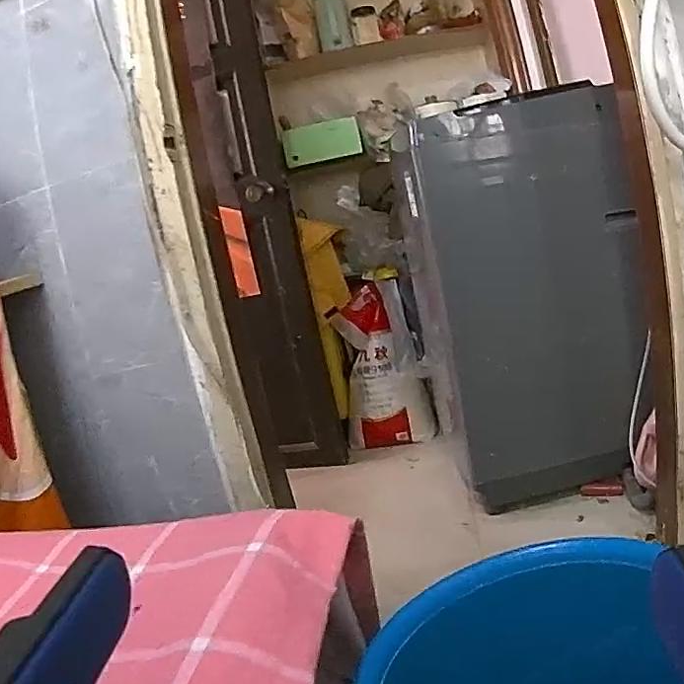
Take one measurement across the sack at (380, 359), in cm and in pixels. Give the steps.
Physical size ≈ 48.1 cm
Endpoints: (368, 281), (394, 444)
Size in the image = √((394 - 368)² + (444 - 281)²) = 165 px
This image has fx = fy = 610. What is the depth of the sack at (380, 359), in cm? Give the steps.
Distance from the camera = focal length · physical size / size in the image = 610 · 48.1 / 165 = 177.8 cm
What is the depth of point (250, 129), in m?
1.503
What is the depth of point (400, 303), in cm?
177.2
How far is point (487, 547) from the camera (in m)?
1.207
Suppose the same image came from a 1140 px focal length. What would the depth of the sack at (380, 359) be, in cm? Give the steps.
Distance from the camera = focal length · physical size / size in the image = 1140 · 48.1 / 165 = 332.3 cm
